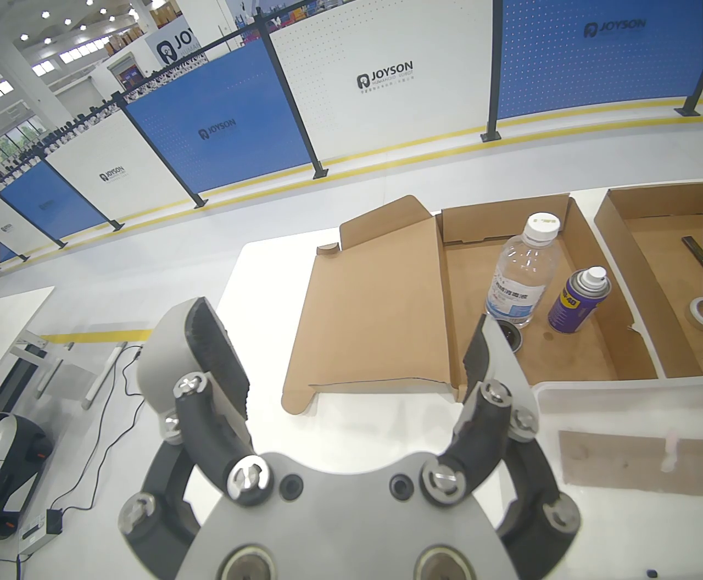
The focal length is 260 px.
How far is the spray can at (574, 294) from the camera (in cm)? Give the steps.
Real size: about 4.4 cm
Edge pixels: (565, 286), (593, 311)
Apparent size = sqrt((593 - 565)^2 + (311 - 286)^2) = 38 px
Depth = focal length * real size / apparent size = 260 * 4.4 / 38 = 30.1 cm
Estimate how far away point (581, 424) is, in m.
0.30
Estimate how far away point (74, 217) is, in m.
3.36
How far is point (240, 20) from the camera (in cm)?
166.0
